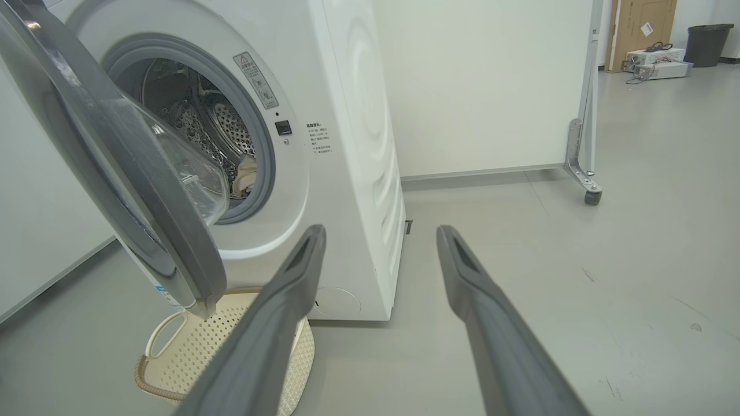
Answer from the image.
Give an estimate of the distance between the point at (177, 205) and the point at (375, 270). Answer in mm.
354 mm.
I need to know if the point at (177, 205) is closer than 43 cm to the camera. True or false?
True.
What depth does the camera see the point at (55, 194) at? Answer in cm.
108.3 cm.
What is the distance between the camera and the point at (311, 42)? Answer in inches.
14.2 in.
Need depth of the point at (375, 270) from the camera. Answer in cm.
54.6 cm.
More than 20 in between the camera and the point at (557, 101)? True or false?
True.
